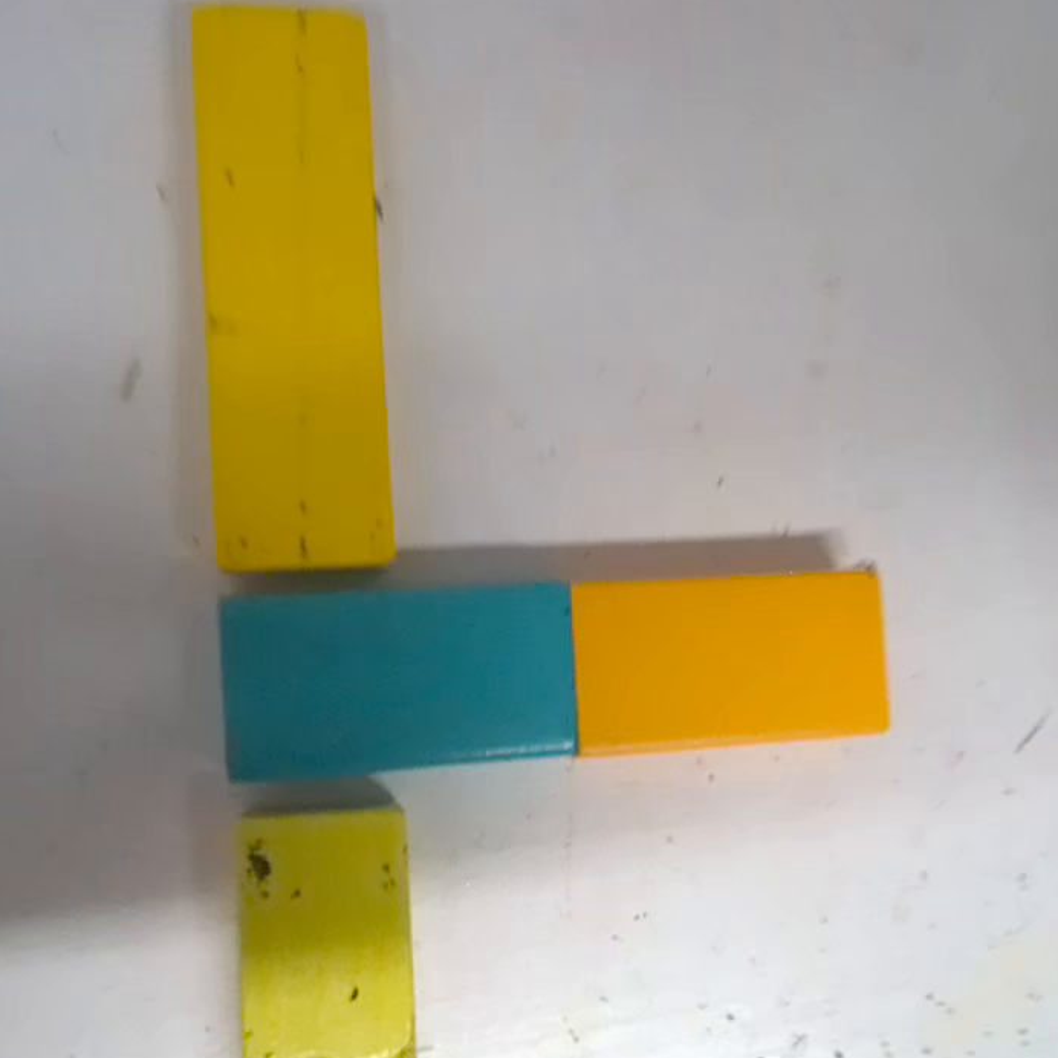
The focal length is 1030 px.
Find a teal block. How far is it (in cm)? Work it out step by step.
Location: (369, 681)
Edges: (222, 689), (573, 675)
Size in the image = sqrt((573 - 222)^2 + (689 - 675)^2) = 351 px
Physical size: about 5.9 cm
Distance from the camera = focal length * physical size / size in the image = 1030 * 5.9 / 351 = 17.3 cm
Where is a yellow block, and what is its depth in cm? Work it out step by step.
Location: (277, 63)
Edges: (276, 7), (306, 568)
Size in the image = sqrt((306 - 276)^2 + (568 - 7)^2) = 562 px
Physical size: about 8.9 cm
Distance from the camera = focal length * physical size / size in the image = 1030 * 8.9 / 562 = 16.3 cm
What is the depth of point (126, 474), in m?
0.181
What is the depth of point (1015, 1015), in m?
0.207
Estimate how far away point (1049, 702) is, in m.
0.211
